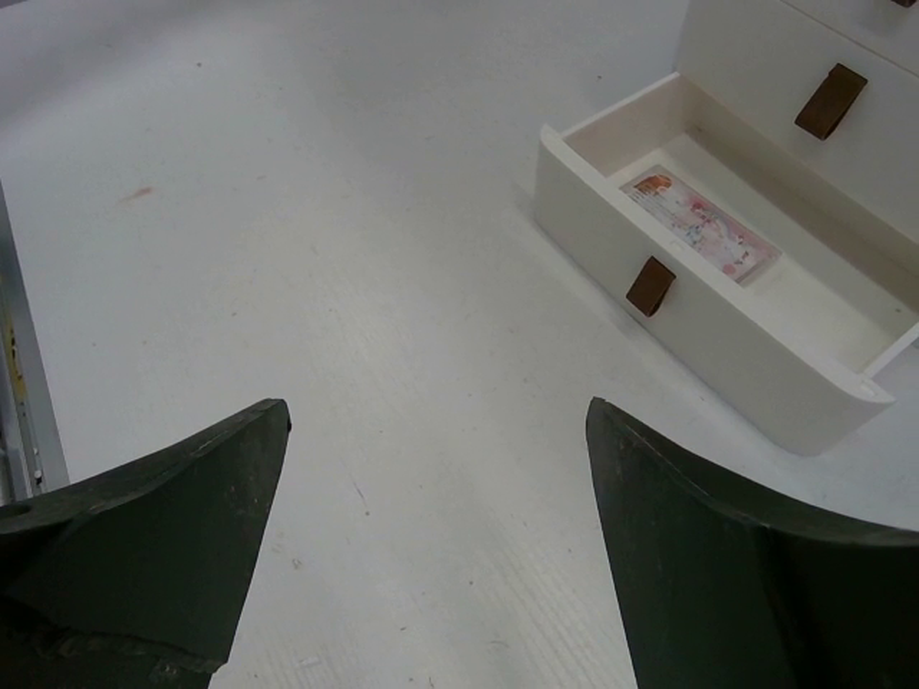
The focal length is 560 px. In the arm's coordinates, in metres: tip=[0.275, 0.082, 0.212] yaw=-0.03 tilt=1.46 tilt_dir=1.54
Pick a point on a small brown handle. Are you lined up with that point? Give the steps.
Small brown handle: at (827, 106)
Spot straight below the gripper: (455, 572)
Offset right in the image ≈ 0.217 m
Offset up in the image ≈ 0.228 m
Image right, in the arm's axes = (cos(yaw), sin(yaw)) = (cos(-0.03), sin(-0.03)) = (1.000, -0.030)
Image up, in the arm's axes = (-sin(yaw), cos(yaw)) = (0.030, 1.000)
Move = offset right · image right + offset up · image up = 0.217 · (1.000, -0.030) + 0.228 · (0.030, 1.000) = (0.224, 0.221) m
Target = tip + move = (0.275, 0.082) + (0.224, 0.221) = (0.499, 0.303) m
Length of the move = √(0.224² + 0.221²) = 0.315 m
Lined up (within 0.02 m)? 0.315 ≥ 0.02, so no
